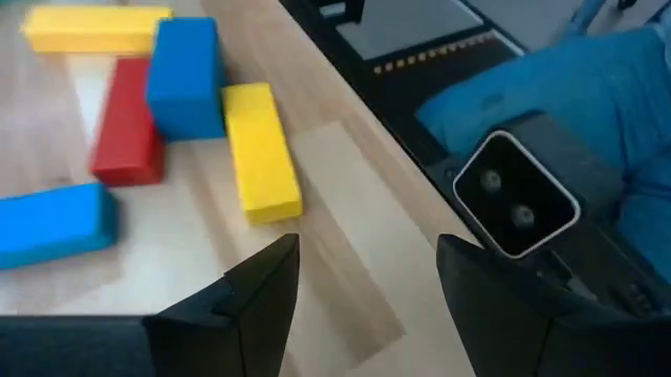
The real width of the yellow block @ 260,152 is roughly 2.5 centimeters.
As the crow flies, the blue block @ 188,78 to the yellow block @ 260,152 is 4.9 centimeters.
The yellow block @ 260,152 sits 15.4 centimeters from the camera.
